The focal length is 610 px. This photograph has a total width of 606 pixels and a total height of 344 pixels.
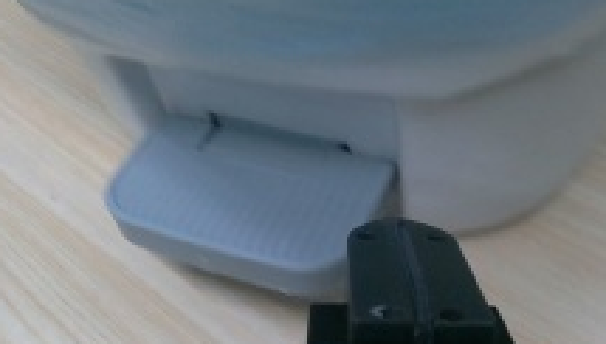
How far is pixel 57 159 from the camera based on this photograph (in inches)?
8.20

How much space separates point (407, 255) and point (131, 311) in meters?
0.104

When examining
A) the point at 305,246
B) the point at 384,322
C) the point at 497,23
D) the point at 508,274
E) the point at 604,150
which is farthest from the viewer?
the point at 604,150

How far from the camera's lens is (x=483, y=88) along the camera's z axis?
11.6 centimetres

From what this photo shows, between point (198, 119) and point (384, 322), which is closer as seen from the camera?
point (384, 322)

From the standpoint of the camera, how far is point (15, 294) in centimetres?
17.6

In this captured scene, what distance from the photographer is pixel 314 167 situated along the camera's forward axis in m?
0.153

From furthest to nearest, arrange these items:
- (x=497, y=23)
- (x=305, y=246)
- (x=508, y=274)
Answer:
1. (x=508, y=274)
2. (x=305, y=246)
3. (x=497, y=23)

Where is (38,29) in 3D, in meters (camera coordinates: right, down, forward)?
(-0.106, -0.057, 0.257)

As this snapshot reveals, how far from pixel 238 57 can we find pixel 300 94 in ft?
0.102

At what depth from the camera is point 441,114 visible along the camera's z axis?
12.4 centimetres

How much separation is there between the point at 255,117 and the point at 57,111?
0.324 ft

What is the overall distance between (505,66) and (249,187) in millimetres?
70

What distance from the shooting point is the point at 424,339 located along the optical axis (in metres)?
0.070

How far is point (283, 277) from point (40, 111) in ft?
0.434

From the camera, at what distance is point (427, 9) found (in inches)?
3.77

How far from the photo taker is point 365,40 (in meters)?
0.104

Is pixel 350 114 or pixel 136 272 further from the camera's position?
pixel 136 272

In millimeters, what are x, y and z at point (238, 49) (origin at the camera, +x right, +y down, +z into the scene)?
(-11, -22, 113)

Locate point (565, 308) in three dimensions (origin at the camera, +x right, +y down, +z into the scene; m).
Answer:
(0.067, 0.035, 0.150)

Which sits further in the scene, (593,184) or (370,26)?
(593,184)

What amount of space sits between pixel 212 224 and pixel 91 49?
0.049 m

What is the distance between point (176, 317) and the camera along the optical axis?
0.164 metres
